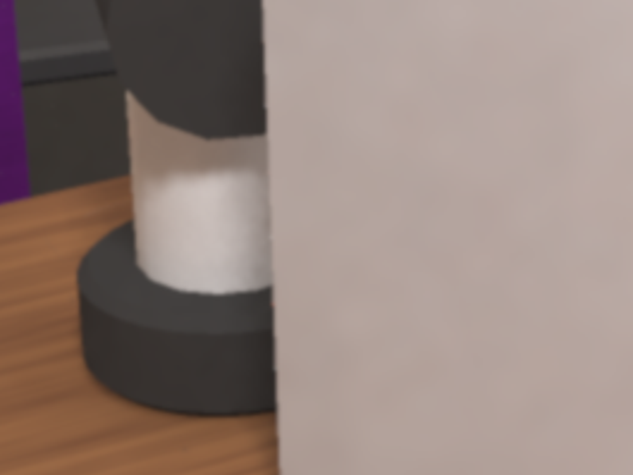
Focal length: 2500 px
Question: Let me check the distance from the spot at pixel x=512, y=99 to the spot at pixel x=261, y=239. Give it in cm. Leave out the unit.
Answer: 23.4

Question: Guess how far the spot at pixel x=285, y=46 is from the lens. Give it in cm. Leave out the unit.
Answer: 63.1

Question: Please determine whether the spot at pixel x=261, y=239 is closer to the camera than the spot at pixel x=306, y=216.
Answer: no

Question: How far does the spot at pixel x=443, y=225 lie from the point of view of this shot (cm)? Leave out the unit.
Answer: 57.7

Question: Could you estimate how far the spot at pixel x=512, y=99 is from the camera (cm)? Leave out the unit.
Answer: 53.7

